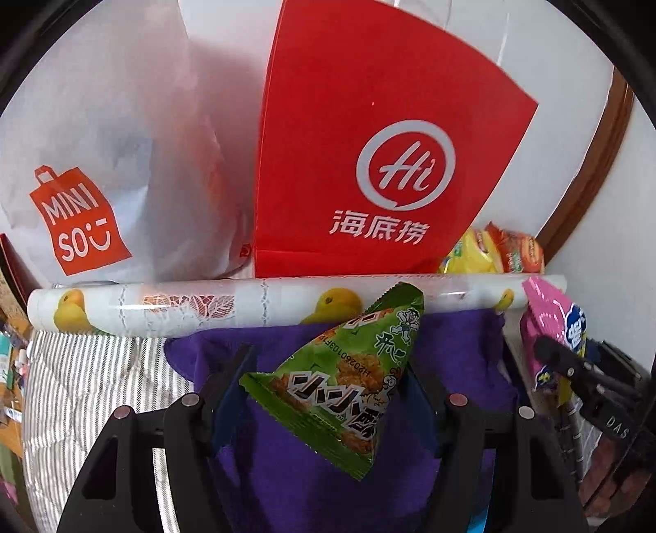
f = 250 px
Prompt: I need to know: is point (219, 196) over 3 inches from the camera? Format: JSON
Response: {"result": true}

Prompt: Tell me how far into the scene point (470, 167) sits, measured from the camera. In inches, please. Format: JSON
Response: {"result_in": 6.8}

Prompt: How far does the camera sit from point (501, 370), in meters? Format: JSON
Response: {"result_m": 0.242}

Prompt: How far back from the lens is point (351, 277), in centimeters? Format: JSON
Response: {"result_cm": 21.9}

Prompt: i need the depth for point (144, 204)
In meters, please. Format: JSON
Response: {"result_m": 0.127}

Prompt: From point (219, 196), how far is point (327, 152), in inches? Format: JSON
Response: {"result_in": 3.9}

